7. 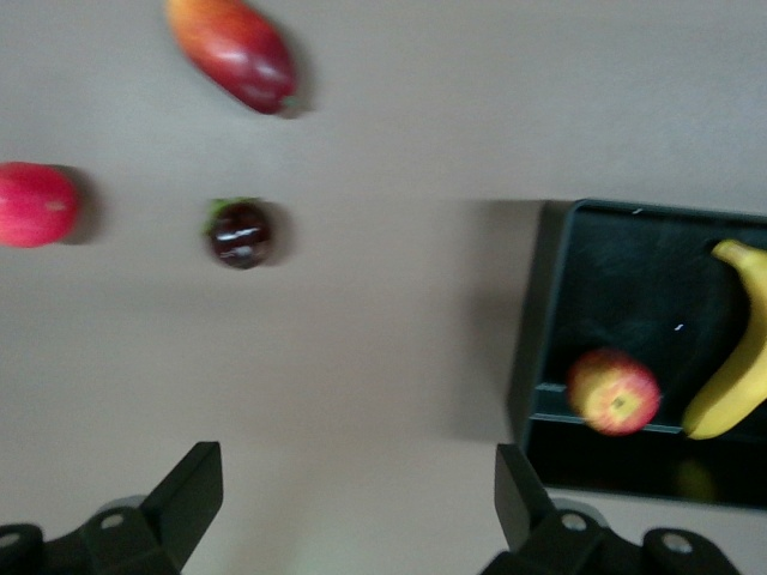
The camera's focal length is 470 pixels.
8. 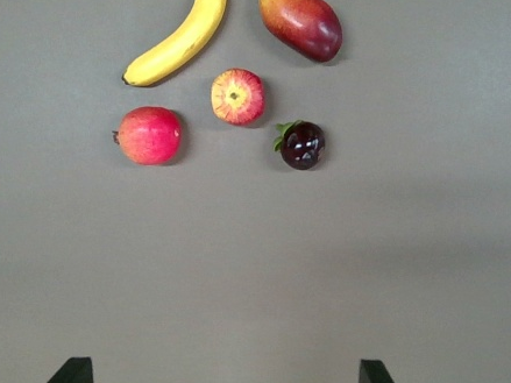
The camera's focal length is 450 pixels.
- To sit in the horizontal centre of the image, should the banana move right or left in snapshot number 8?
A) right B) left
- A
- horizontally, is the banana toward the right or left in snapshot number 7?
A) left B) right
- B
